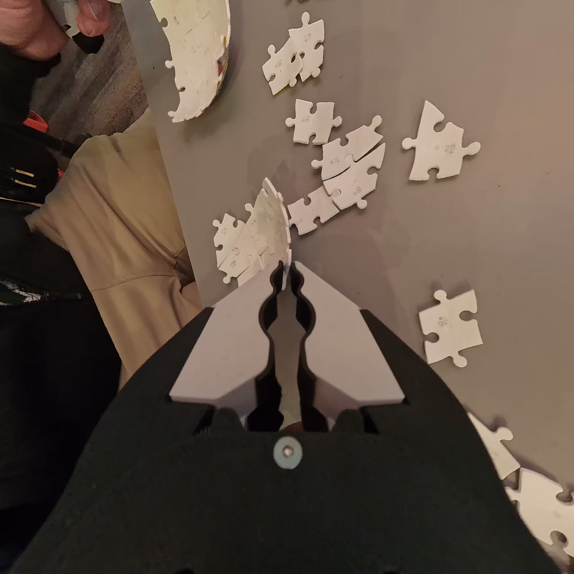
From the lens, the point at (564, 407) is about 10.8 cm away.
Between the point at (263, 49) and the point at (535, 120), the lens is nearest to the point at (535, 120).
Looking at the point at (7, 388) and the point at (498, 440), the one further back is the point at (7, 388).
In this image, the depth of the smaller shell at (264, 233) is roughly 17.2 cm.
The point at (172, 93) sits 23.0 cm from the camera.
The estimated depth of the point at (433, 65) from the camera is 13.3 cm.
